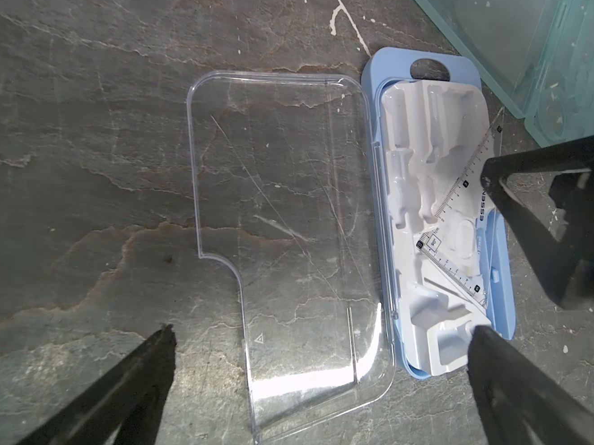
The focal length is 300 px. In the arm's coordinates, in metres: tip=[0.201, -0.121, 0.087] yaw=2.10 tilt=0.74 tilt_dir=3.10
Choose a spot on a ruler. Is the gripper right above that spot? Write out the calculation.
Ruler: pixel (468, 283)
Going straight down, the gripper lands at: (260, 297)
Error right in the picture ≈ 0.141 m
Error up in the picture ≈ -0.001 m
Picture right, in the arm's axes = (cos(yaw), sin(yaw)) = (cos(2.10), sin(2.10)) = (-0.505, 0.863)
Picture up, in the arm's axes = (-sin(yaw), cos(yaw)) = (-0.863, -0.505)
Move = error right × picture right + error up × picture up = 0.141 × (-0.505, 0.863) + (-0.001) × (-0.863, -0.505) = (-0.070, 0.122) m
Target = tip + move = (0.201, -0.121) + (-0.070, 0.122) = (0.131, 0.001) m
Length of the move = √((-0.070)² + 0.122²) = 0.141 m
Lined up (within 0.02 m)? 0.141 ≥ 0.02, so no
